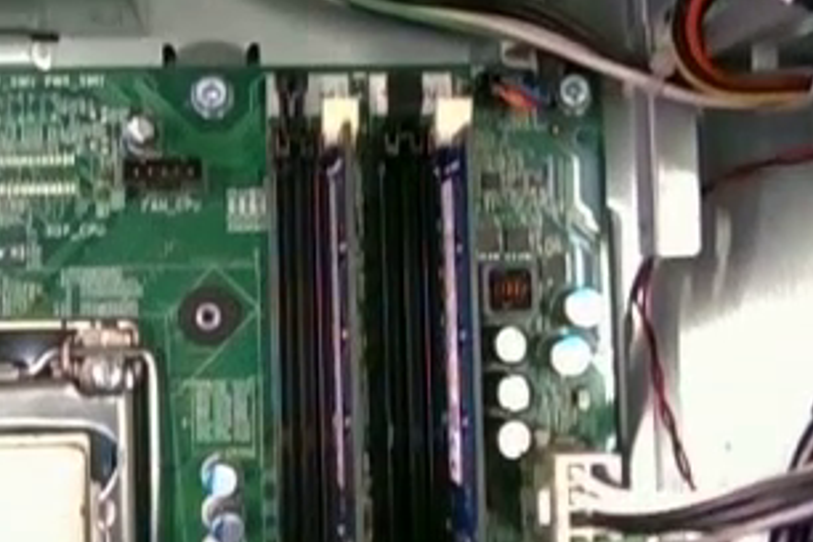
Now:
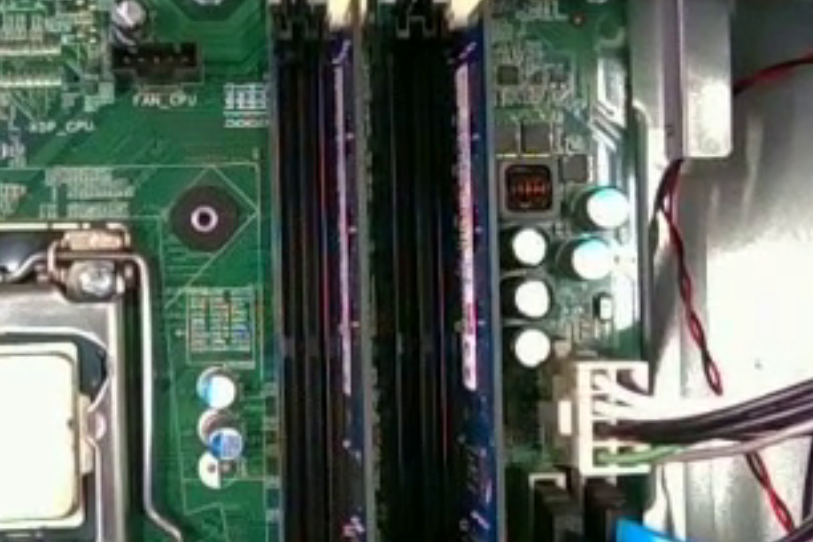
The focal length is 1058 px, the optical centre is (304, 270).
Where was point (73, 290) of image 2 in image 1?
[85, 384]
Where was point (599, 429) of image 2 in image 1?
[575, 518]
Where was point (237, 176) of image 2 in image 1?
[239, 276]
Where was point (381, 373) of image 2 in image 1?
[373, 460]
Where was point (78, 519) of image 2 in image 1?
out of view
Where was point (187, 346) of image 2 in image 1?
[191, 436]
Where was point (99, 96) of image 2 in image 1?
[110, 203]
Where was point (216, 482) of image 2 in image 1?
out of view
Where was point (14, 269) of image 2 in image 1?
[31, 364]
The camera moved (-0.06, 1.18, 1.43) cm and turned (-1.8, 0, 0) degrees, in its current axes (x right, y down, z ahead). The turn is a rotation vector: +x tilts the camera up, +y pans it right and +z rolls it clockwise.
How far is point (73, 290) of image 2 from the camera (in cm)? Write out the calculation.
Match in image 1: (85, 384)
Lens distortion: small
With the camera's turn undone = (85, 384) rotated by (1.8, 0, 0) degrees = (86, 350)
Disparity in y = 350 - 290 = 60 px
Pixels from centre = 350 - 270 = 80 px
Depth = (focal length * move down - pixels from centre * move ahead) / disparity = (1058 * 1.18 - 80 * 1.43) / 60 = (1248.44 - 114.4) / 60 = 1134.04 / 60 = 18.9 cm
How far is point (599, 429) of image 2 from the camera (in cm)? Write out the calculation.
Match in image 1: (575, 518)
Lens distortion: small
With the camera's turn undone = (575, 518) rotated by (1.8, 0, 0) degrees = (573, 483)
Disparity in y = 483 - 429 = 54 px
Pixels from centre = 483 - 270 = 213 px
Depth = (focal length * move down - pixels from centre * move ahead) / disparity = (1058 * 1.18 - 213 * 1.43) / 54 = (1248.44 - 304.59) / 54 = 943.85 / 54 = 17.5 cm
